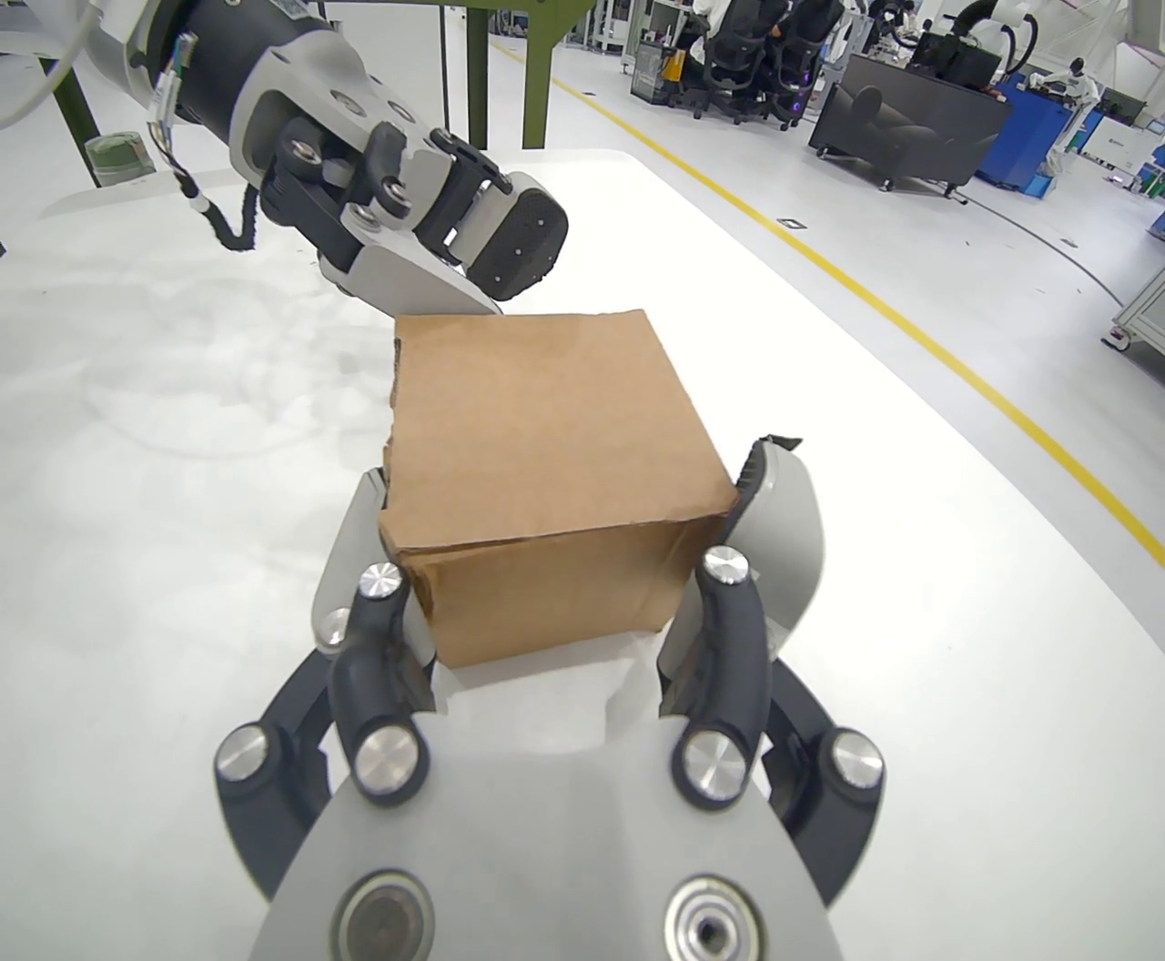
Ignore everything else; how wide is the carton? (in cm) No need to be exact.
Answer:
8
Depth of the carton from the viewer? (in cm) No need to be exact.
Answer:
11
